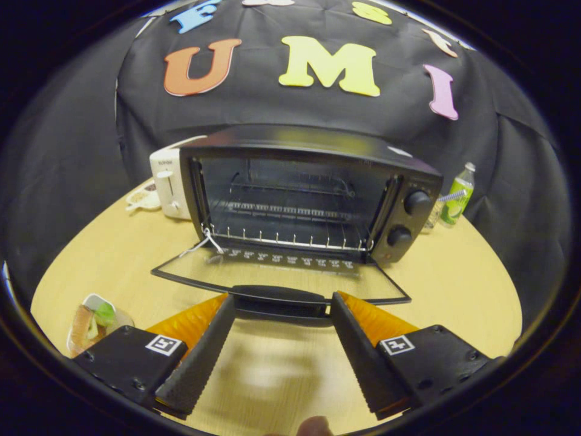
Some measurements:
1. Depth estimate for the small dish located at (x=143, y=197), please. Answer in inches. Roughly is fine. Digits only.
16
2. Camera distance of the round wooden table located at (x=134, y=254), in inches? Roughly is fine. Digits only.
11
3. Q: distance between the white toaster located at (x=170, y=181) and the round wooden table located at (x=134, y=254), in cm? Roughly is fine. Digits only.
17
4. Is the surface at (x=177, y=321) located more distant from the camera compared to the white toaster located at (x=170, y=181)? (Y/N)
N
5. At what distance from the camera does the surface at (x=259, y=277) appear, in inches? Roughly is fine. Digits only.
10
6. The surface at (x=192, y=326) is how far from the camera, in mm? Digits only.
86
